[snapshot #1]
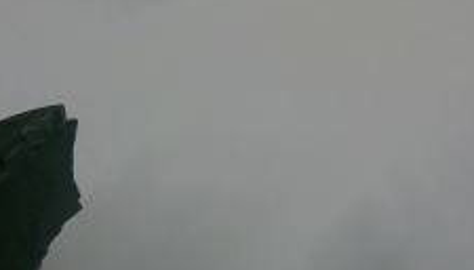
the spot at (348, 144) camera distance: 196 mm
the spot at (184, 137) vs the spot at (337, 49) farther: the spot at (337, 49)
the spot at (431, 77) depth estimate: 231 mm
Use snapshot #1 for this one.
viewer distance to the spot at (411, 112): 213 mm
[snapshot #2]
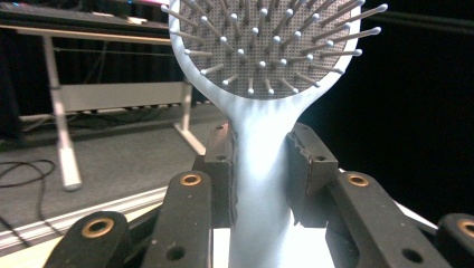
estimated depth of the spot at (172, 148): 1626 mm
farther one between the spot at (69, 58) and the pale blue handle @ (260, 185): the spot at (69, 58)
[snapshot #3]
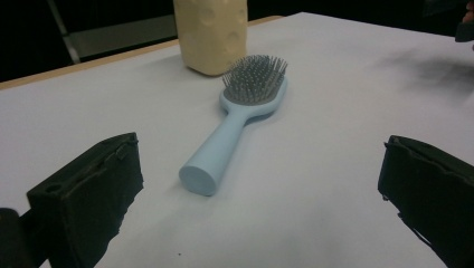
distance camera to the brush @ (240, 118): 245 mm
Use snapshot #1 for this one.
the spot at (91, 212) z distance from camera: 164 mm
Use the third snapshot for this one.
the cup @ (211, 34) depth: 318 mm
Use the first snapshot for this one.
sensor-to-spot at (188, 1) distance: 253 mm
